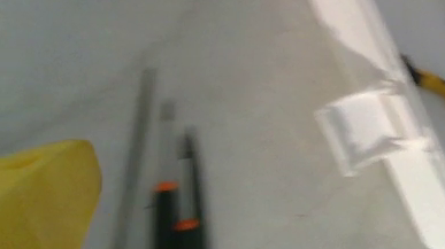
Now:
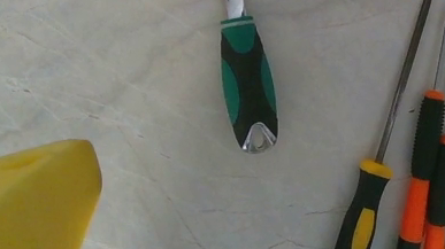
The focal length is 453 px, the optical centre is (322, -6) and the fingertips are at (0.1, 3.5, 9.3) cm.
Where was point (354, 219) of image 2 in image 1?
out of view
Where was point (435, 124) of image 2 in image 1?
[172, 214]
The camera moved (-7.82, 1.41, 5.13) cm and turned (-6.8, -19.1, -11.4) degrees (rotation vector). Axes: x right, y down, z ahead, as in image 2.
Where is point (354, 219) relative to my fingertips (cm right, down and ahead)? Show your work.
Same point in image 1: out of view, so can't triangulate
Estimated depth ≈ 22.7 cm
Right of the camera = (x − centre x) × depth / focal length = (354 − 322) × 22.7 / 453 = 1.6 cm
Down from the camera = (y − centre y) × depth / focal length = (219 − (-6)) × 22.7 / 453 = 11.3 cm
From the fingertips = (right, down, depth) − fingertips = (1.6, 11.3, 22.7) − (0.1, 3.5, 9.3) = (1.5, 7.8, 13.4) cm
Between the fingers? no
